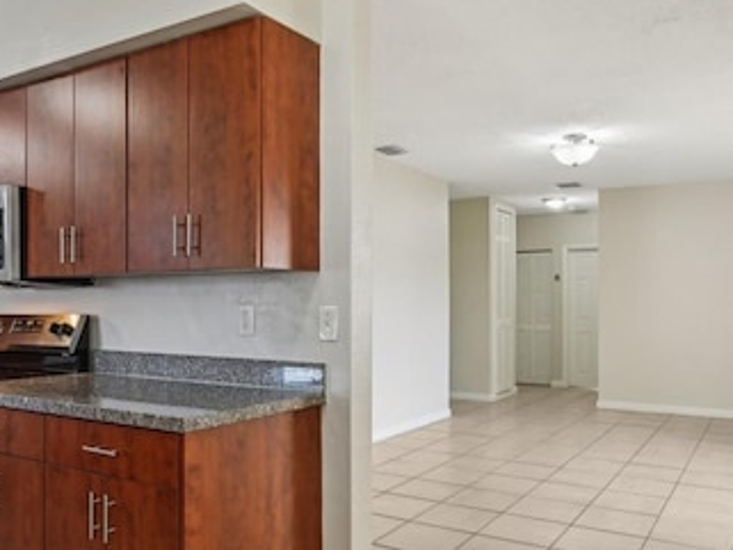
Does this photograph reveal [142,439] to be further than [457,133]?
No

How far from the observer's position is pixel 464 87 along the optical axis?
4.23 meters

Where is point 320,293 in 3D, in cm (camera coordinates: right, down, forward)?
(-16, 7, 250)

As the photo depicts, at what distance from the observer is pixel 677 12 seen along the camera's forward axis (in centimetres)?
313

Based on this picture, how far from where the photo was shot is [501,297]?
8.63 meters

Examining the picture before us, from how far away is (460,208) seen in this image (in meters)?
8.55

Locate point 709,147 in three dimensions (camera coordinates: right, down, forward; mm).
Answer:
(2838, -1048, 5682)

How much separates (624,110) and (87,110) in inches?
135

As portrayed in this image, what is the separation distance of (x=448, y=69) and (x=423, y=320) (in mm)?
3355

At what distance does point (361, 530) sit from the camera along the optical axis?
2444 millimetres

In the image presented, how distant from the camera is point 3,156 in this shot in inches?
123

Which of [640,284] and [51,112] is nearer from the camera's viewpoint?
[51,112]

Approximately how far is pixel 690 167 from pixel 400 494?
4333 mm

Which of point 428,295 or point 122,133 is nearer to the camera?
point 122,133

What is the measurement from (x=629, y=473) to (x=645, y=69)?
2817 millimetres

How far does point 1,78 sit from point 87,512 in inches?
75.3

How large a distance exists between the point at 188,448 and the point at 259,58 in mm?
1280

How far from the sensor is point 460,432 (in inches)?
253

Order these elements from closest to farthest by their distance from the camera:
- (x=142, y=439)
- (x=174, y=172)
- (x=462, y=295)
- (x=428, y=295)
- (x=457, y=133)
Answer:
(x=142, y=439) → (x=174, y=172) → (x=457, y=133) → (x=428, y=295) → (x=462, y=295)

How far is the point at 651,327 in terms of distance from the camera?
7604 mm

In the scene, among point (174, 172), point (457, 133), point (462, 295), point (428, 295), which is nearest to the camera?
point (174, 172)

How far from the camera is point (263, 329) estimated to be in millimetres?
2662

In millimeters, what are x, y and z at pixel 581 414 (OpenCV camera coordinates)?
(2356, 1532, 7420)
